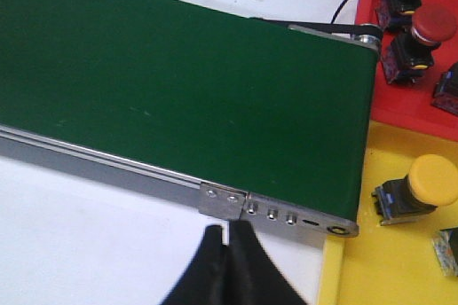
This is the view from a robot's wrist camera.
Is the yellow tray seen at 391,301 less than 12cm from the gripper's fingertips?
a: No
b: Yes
a

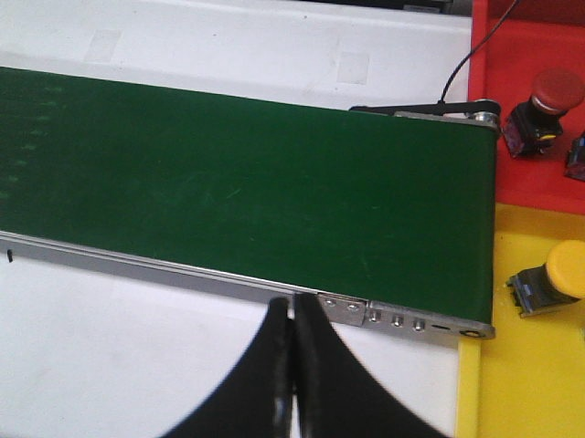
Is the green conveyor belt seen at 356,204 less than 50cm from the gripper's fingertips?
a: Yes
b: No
a

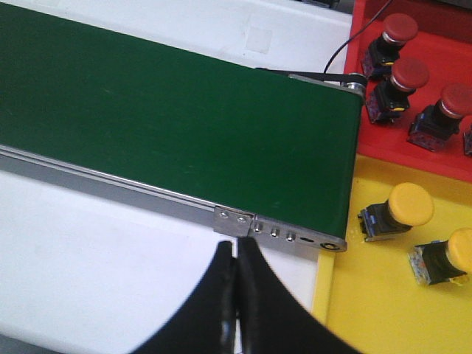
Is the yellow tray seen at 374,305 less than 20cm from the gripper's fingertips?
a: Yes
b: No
b

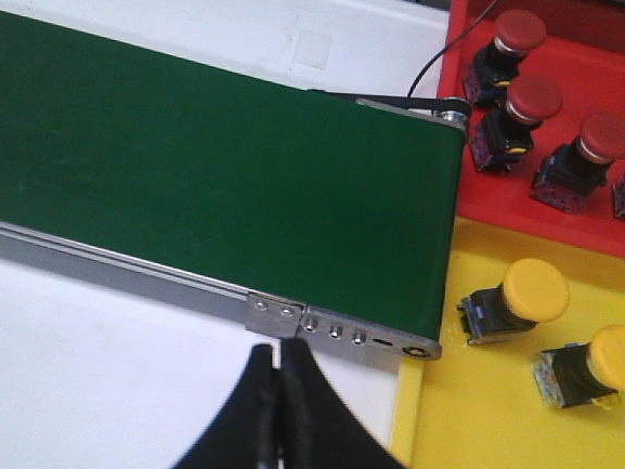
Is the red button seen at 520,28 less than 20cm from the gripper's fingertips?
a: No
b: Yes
a

